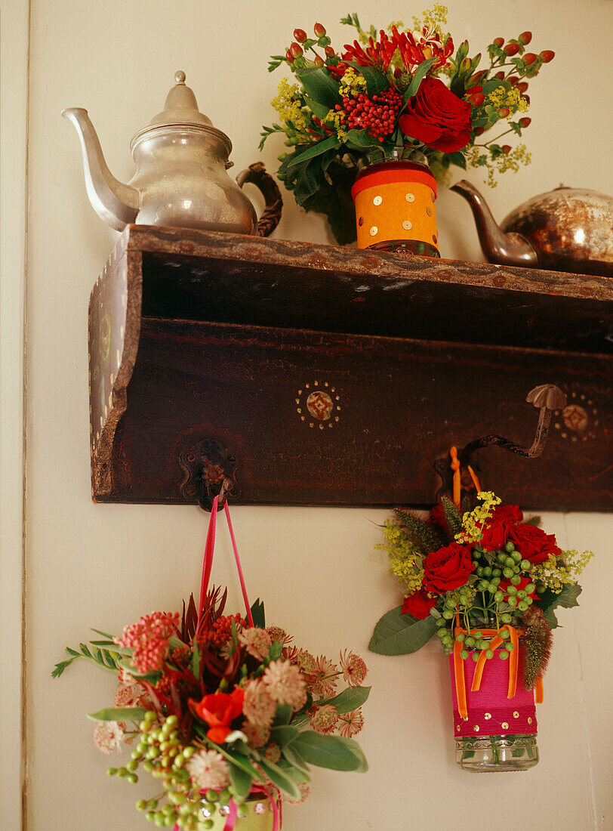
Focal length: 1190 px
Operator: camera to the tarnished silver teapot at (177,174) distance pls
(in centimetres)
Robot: 113.0 cm.
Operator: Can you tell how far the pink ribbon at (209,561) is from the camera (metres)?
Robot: 1.162 m.
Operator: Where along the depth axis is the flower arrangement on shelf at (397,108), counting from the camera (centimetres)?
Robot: 118.5 cm.
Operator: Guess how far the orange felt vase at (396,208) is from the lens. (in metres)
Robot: 1.190 m.
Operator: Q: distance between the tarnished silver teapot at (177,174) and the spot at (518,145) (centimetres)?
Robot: 51.5 cm.
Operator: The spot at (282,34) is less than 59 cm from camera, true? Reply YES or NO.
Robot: NO.
